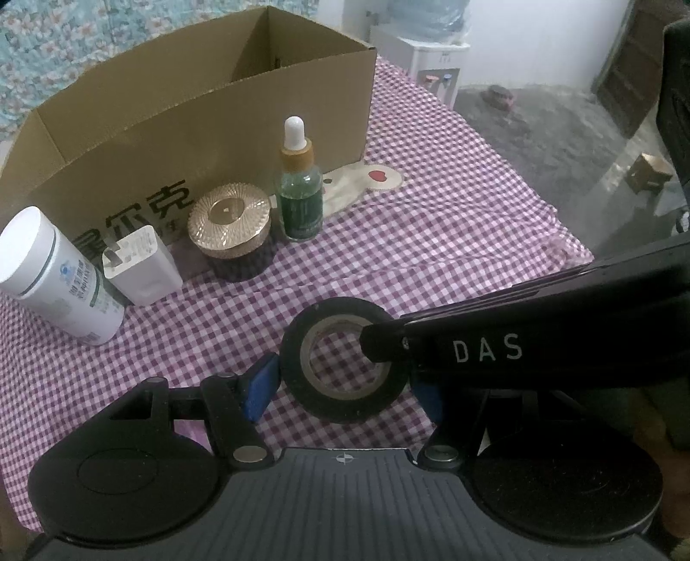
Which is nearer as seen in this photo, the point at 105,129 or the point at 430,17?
the point at 105,129

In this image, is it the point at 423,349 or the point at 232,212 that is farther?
the point at 232,212

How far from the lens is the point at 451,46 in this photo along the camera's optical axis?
0.788 meters

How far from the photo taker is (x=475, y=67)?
3.873ft

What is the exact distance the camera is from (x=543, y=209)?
0.267 meters

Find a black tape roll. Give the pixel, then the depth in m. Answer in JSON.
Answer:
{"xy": [298, 366], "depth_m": 0.144}

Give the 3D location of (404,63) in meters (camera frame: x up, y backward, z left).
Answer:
(0.693, -0.836, -0.183)

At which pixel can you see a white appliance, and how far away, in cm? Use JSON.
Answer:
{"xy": [436, 65], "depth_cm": 83.9}

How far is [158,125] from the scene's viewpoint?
0.485 feet

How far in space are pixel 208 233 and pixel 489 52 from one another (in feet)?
5.284

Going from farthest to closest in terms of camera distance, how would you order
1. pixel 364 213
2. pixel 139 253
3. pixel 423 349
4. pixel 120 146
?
pixel 364 213 → pixel 139 253 → pixel 120 146 → pixel 423 349

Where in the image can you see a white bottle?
[56, 276]

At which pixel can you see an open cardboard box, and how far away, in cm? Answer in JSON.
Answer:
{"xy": [194, 121], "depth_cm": 16.1}

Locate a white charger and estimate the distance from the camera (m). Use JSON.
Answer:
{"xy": [142, 267], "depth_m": 0.175}

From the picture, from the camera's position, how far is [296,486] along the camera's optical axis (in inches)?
2.11

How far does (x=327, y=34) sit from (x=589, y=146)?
1.662 metres

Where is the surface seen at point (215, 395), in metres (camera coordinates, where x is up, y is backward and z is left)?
(-0.033, -0.087, 0.039)

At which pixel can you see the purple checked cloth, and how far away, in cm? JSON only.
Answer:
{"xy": [431, 259], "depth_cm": 23.6}

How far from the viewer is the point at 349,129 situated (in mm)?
241

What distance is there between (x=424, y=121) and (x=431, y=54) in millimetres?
727

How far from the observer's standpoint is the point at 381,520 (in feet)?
0.147

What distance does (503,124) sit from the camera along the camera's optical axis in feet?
3.809

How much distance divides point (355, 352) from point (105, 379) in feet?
0.596
